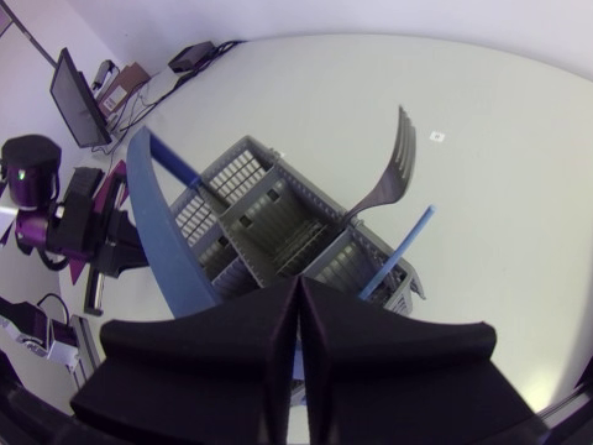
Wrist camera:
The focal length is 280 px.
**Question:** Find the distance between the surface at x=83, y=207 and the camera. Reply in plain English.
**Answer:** Along the camera's viewing axis, the surface at x=83, y=207 is 20 centimeters out.

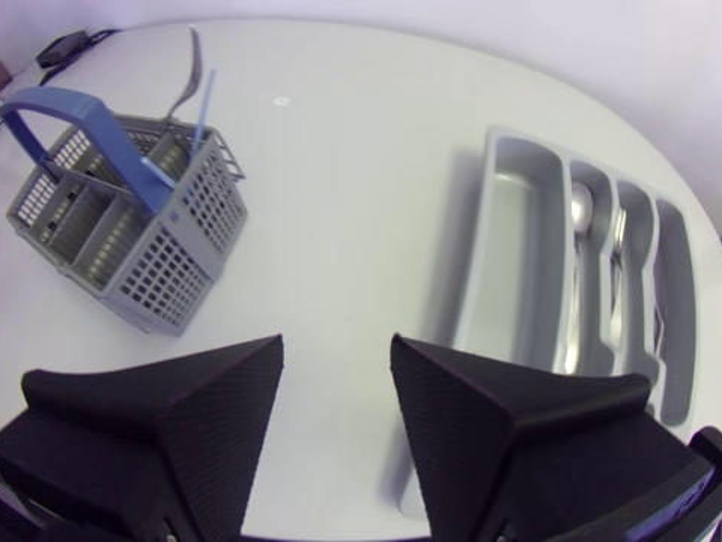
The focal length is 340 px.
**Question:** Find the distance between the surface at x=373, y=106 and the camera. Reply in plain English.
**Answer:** Along the camera's viewing axis, the surface at x=373, y=106 is 40 centimeters out.

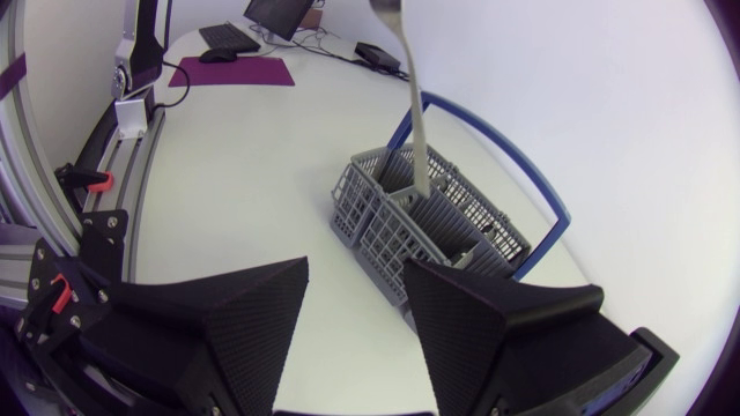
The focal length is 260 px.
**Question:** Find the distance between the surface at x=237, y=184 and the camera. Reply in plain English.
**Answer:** Along the camera's viewing axis, the surface at x=237, y=184 is 36 centimeters out.

